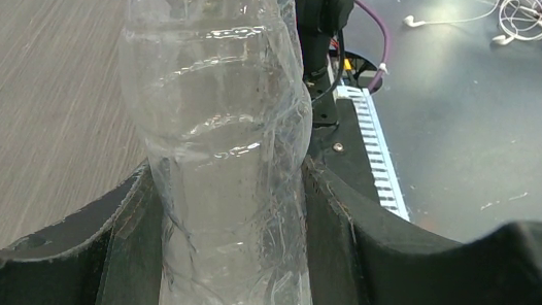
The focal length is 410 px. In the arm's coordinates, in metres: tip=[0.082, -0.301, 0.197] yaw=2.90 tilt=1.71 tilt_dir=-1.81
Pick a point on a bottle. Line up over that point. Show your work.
Bottle: pixel (217, 98)
Where the gripper would land: (236, 168)
Gap right in the picture ≈ -0.005 m
Gap up in the picture ≈ -0.025 m (measured parallel to the ground, though from here the point appears above the landing spot)
Picture right, in the arm's axes = (cos(yaw), sin(yaw)) = (cos(2.90), sin(2.90)) = (-0.971, 0.239)
Picture up, in the arm's axes = (-sin(yaw), cos(yaw)) = (-0.239, -0.971)
Move = gap right × picture right + gap up × picture up = -0.005 × (-0.971, 0.239) + (-0.025) × (-0.239, -0.971) = (0.011, 0.023) m
New position = tip + move = (0.082, -0.301) + (0.011, 0.023) = (0.093, -0.278) m
Length of the move = √(0.011² + 0.023²) = 0.025 m
Lined up before the move (within 0.02 m)? 0.025 ≥ 0.02, so no
